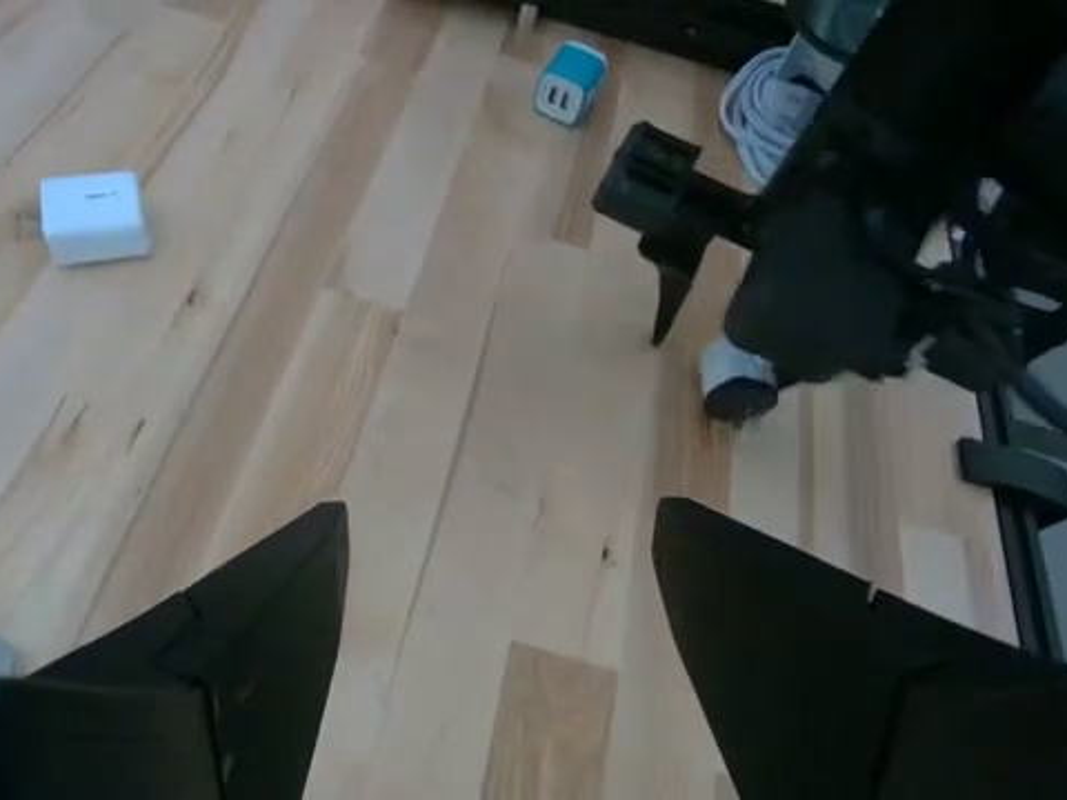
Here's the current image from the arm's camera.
The white cube at (94, 216) has a width of 5 cm.
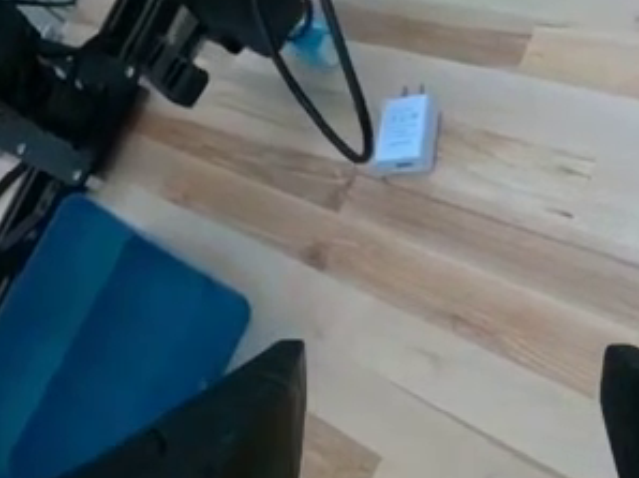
The small white block at (408, 129) has a width of 4 cm.
